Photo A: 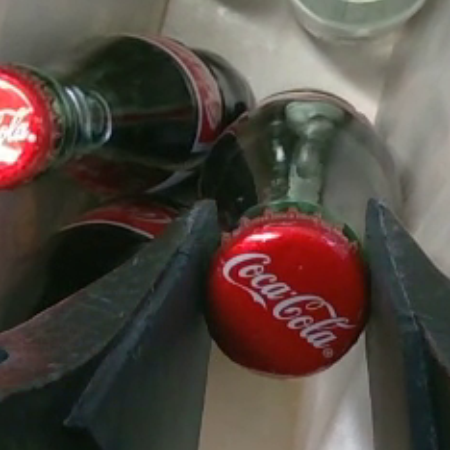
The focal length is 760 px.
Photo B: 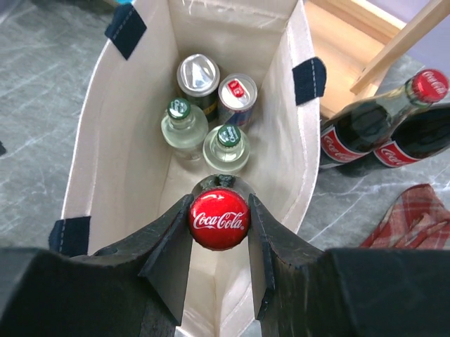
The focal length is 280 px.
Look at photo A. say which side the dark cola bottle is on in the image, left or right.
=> left
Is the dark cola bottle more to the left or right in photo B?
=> right
